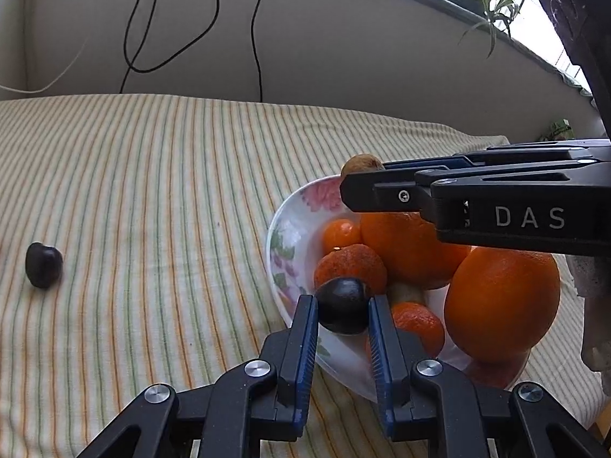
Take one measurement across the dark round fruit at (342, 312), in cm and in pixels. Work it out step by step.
Actual size ~ 2.3 cm
Endpoints: (342, 277), (342, 334)
Size in the image = 334 - 277 = 57 px
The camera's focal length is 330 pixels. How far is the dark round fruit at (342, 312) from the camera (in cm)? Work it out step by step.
Distance from the camera = focal length * actual size / size in the image = 330 * 2.3 / 57 = 13.3 cm
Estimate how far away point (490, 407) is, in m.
0.07
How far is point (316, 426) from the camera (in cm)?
13.3
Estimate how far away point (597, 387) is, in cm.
19.6
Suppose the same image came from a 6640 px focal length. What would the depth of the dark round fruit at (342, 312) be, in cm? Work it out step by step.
Distance from the camera = focal length * actual size / size in the image = 6640 * 2.3 / 57 = 267.9 cm
